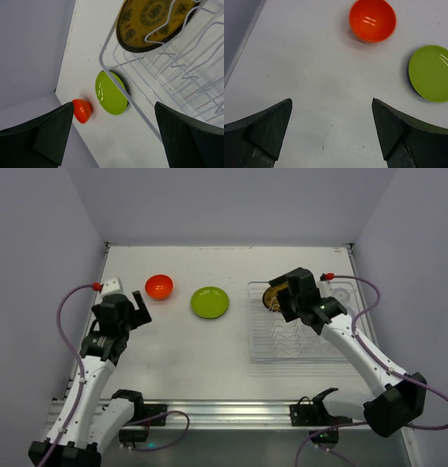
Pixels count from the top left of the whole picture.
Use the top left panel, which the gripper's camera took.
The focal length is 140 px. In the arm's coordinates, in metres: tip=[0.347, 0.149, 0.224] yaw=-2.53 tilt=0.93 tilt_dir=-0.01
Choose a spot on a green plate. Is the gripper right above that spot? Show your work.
Green plate: pixel (111, 92)
Where the gripper would land: (188, 68)
Gap right in the picture: about -0.220 m
Gap up in the picture: about -0.125 m
Picture right, in the arm's axes = (cos(yaw), sin(yaw)) = (cos(-2.53), sin(-2.53)) = (-0.819, -0.574)
Picture up, in the arm's axes = (-sin(yaw), cos(yaw)) = (0.574, -0.819)
Move = gap right * picture right + gap up * picture up = -0.220 * (-0.819, -0.574) + (-0.125) * (0.574, -0.819) = (0.108, 0.229) m
Goal = tip + move = (0.347, 0.149) + (0.108, 0.229) = (0.455, 0.378) m
Length of the move = sqrt(0.108^2 + 0.229^2) = 0.253 m
Lined up (within 0.02 m)? 0.253 >= 0.02, so no
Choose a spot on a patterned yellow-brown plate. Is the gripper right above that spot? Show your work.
Patterned yellow-brown plate: pixel (154, 21)
Where the gripper would land: (188, 68)
Gap right in the picture: about -0.050 m
Gap up in the picture: about 0.087 m
Picture right, in the arm's axes = (cos(yaw), sin(yaw)) = (cos(-2.53), sin(-2.53)) = (-0.819, -0.574)
Picture up, in the arm's axes = (-sin(yaw), cos(yaw)) = (0.574, -0.819)
Move = gap right * picture right + gap up * picture up = -0.050 * (-0.819, -0.574) + 0.087 * (0.574, -0.819) = (0.091, -0.043) m
Goal = tip + move = (0.347, 0.149) + (0.091, -0.043) = (0.438, 0.106) m
Length of the move = sqrt(0.091^2 + (-0.043)^2) = 0.101 m
Lined up (within 0.02 m)? 0.101 >= 0.02, so no
